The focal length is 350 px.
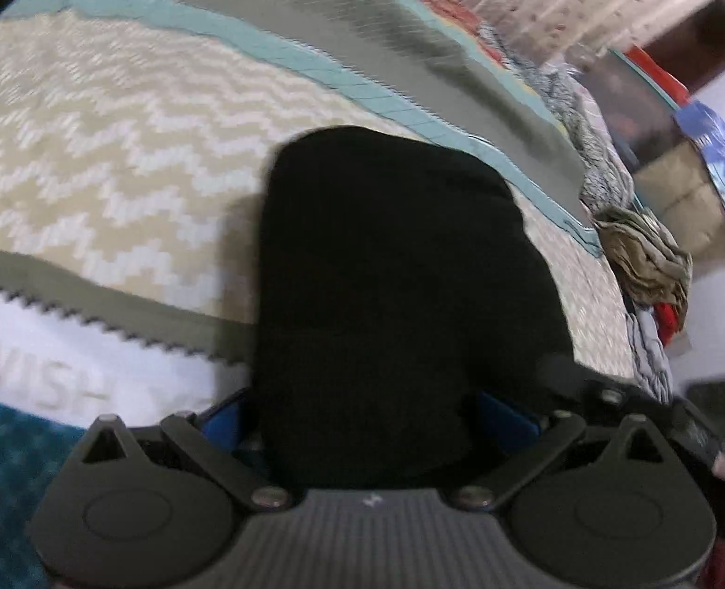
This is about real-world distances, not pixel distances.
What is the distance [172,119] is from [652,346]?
2.461 ft

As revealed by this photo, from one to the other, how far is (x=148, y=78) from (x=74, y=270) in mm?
143

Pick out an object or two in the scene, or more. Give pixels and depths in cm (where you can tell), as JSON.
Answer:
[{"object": "crumpled cloth", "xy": [644, 257], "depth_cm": 55.4}, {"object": "black pants", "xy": [387, 294]}, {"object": "bedspread", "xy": [107, 145], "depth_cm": 12.6}]

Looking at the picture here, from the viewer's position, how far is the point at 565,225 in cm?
53.3

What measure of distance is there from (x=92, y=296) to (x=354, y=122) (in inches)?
9.89

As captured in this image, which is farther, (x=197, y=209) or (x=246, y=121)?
(x=246, y=121)

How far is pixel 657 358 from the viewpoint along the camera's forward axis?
46.2cm

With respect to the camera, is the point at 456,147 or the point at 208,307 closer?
the point at 208,307

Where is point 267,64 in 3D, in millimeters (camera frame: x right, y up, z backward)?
(-85, 203, -251)

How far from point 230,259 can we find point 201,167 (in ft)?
0.188

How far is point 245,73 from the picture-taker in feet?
0.735

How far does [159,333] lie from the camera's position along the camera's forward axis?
11.2 centimetres

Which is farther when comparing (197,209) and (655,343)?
(655,343)

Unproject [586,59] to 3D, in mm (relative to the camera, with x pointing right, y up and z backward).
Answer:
(977, 1066, -1037)

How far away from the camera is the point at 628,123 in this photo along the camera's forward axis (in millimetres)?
897

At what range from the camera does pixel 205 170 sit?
0.520 ft

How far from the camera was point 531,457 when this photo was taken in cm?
6.9

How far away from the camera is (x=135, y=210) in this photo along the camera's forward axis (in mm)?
126
